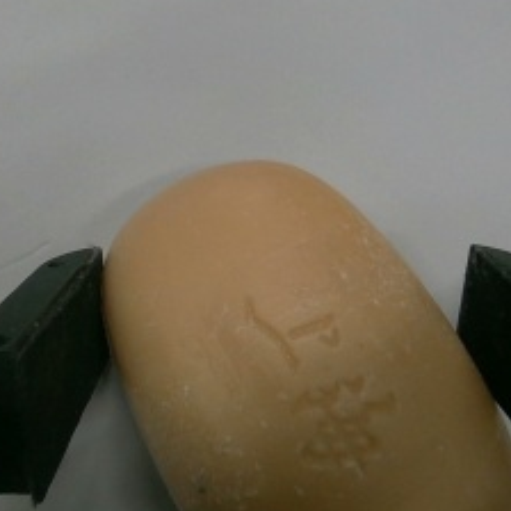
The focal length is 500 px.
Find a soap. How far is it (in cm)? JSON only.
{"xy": [309, 400], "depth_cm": 6.7}
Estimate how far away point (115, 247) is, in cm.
8.8
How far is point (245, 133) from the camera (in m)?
0.125
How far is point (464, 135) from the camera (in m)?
0.127
